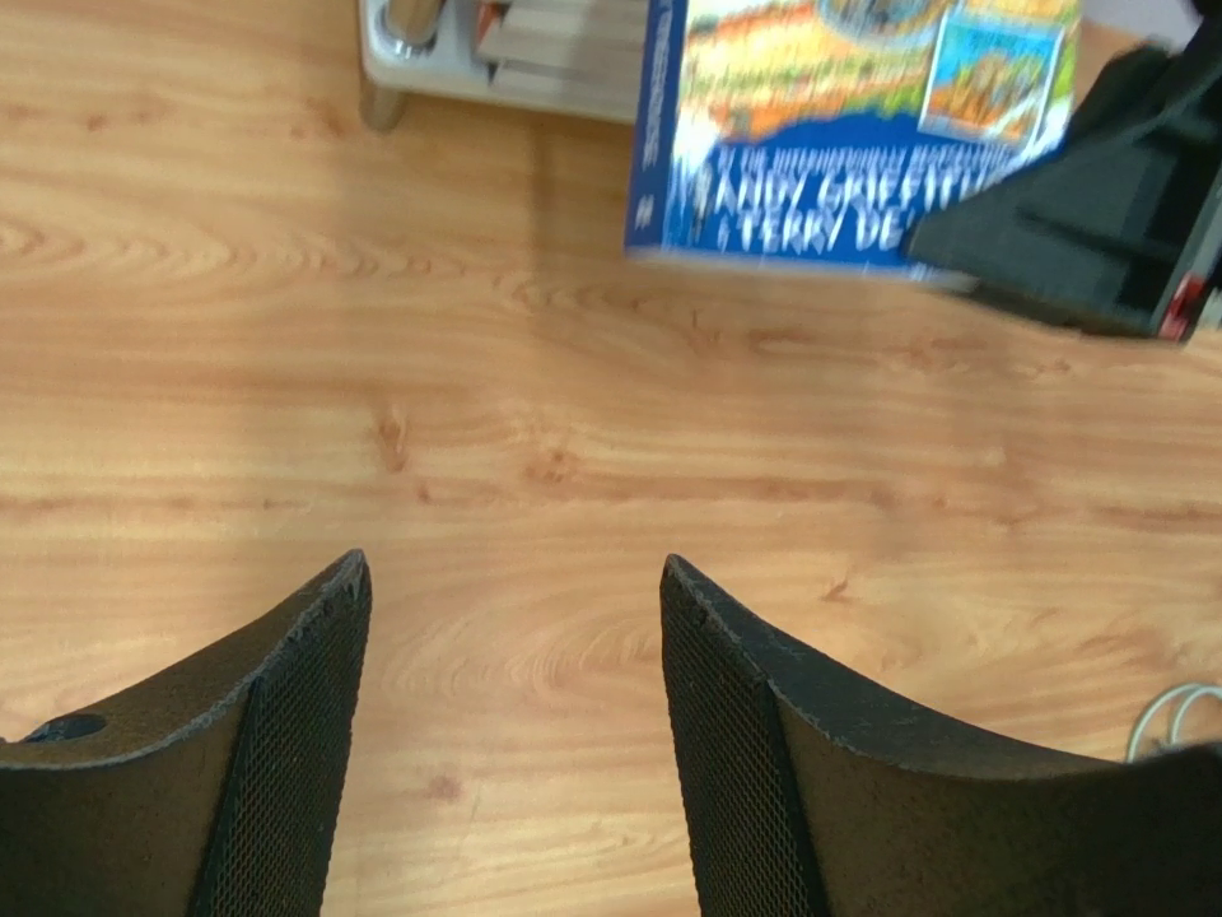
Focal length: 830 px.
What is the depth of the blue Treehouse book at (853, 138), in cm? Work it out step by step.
Physical size: about 13.9 cm
Edge pixels: (637, 138), (1060, 138)
Apparent size = 1060 - 637 = 423 px
Distance from the camera = focal length * physical size / apparent size = 830 * 13.9 / 423 = 27.3 cm
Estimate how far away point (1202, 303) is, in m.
0.254
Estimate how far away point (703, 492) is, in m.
0.480
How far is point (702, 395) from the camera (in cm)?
49.3
